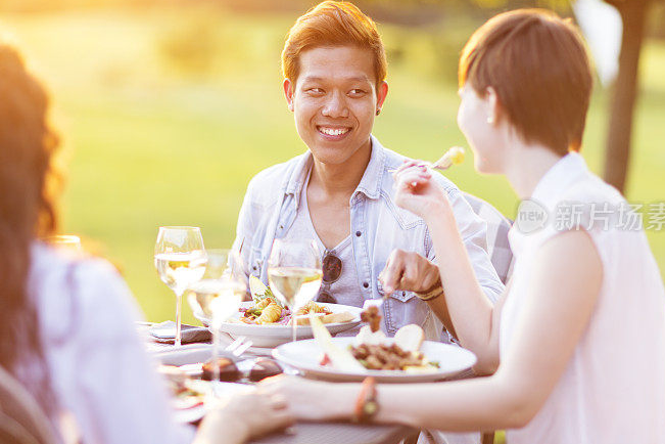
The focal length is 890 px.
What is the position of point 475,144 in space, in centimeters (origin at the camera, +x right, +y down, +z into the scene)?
(37, -20, 226)

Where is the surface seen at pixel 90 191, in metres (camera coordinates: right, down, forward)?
(-6.03, -0.75, 22.09)

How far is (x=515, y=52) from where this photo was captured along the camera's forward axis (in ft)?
6.87

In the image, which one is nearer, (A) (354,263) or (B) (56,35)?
(A) (354,263)

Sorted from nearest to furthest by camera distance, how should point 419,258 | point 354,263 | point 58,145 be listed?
point 58,145, point 419,258, point 354,263

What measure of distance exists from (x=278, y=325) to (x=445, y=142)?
66.9 ft

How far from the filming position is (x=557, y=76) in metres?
2.07

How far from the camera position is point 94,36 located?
2090 cm

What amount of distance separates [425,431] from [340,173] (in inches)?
43.0

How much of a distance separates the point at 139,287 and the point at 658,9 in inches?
371

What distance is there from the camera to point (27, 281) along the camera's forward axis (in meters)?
1.48

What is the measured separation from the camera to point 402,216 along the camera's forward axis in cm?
336

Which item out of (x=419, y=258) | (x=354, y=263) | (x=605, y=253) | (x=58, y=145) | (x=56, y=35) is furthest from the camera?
(x=56, y=35)

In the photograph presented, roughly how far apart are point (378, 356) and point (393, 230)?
3.80ft

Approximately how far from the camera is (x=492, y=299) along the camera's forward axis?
290cm

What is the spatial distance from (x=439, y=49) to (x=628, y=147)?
47.8 feet

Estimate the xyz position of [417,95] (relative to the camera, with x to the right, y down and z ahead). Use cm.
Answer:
(208, -310, 2174)

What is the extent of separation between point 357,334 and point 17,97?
153 cm

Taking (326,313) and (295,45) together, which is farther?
(295,45)

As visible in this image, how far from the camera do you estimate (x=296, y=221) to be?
11.7 feet

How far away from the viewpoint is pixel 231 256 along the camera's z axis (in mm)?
2363

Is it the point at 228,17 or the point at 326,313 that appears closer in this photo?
the point at 326,313

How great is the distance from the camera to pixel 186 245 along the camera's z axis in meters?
2.55
